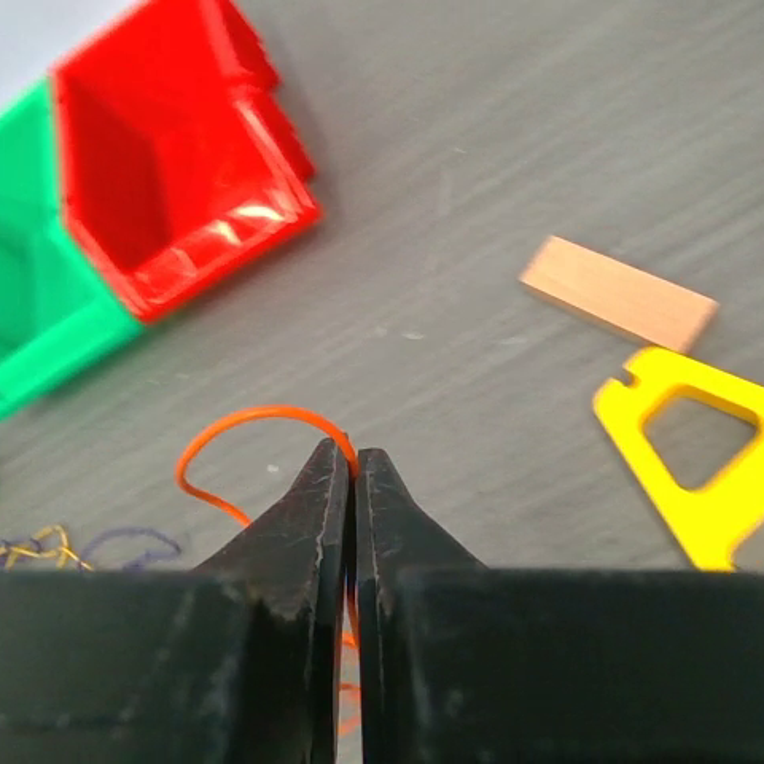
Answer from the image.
> Next: the green bin or the small wooden block located at [583, 279], which is closer to the camera?
That would be the small wooden block.
> The small wooden block located at [583, 279], length end to end? Give it in metres.
Roughly 0.07 metres at its longest.
